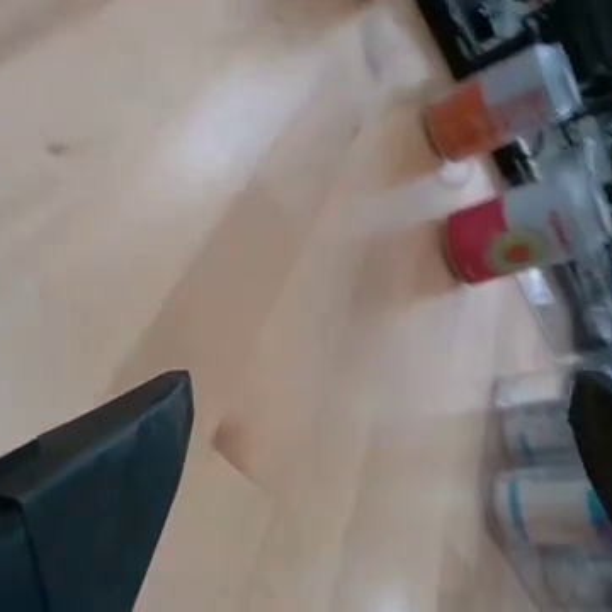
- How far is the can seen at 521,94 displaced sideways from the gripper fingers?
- Right 5.6 inches
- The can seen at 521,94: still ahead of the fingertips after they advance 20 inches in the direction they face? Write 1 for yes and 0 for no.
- 0
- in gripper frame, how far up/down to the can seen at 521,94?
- Up 2.2 inches
